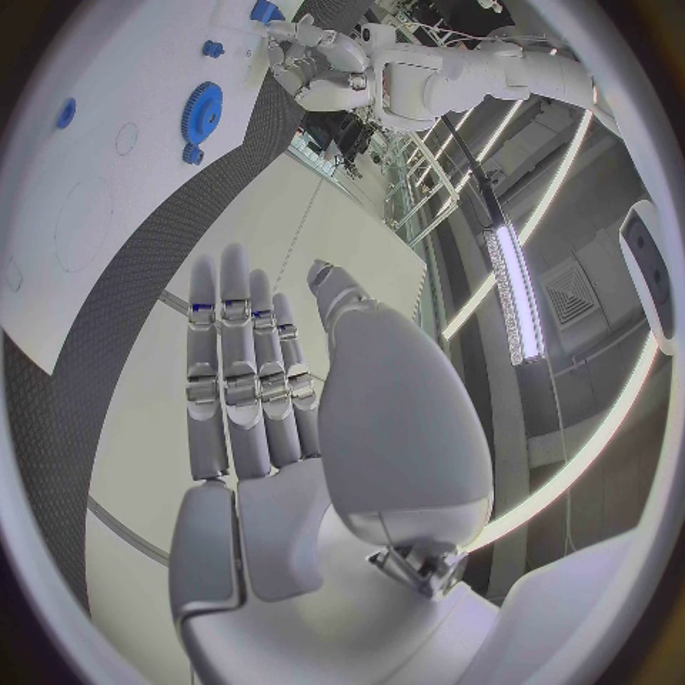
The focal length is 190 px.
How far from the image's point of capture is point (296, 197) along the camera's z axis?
1074mm

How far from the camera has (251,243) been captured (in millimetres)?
1048

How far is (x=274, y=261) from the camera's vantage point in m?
1.11

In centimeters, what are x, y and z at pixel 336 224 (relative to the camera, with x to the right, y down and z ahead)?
(-0.4, -60.1, 115.4)

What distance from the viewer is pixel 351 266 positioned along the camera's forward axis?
1.20 metres

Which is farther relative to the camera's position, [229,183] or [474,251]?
[474,251]

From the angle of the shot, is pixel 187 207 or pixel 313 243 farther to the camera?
pixel 313 243

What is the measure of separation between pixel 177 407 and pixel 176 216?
3.018 feet

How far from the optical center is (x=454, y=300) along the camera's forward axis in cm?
229.8

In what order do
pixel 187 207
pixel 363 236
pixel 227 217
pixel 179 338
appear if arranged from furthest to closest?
pixel 363 236
pixel 227 217
pixel 179 338
pixel 187 207

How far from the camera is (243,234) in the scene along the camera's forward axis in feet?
3.35

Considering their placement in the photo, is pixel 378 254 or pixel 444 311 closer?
pixel 378 254

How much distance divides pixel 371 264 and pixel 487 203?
802mm

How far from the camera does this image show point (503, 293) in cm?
46.2

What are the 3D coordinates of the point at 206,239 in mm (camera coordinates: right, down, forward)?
(-772, -489, 930)

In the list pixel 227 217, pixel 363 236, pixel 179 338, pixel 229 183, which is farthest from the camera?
pixel 363 236

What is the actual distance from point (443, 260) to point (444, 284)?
361mm

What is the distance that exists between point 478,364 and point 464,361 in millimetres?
185

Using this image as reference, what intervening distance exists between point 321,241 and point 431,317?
1.86 metres

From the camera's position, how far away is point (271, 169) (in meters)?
0.99

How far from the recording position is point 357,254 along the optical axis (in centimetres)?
120.4

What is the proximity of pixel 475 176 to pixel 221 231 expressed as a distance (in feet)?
4.20

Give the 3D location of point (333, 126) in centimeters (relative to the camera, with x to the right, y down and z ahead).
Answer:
(-3.0, -147.4, 125.6)
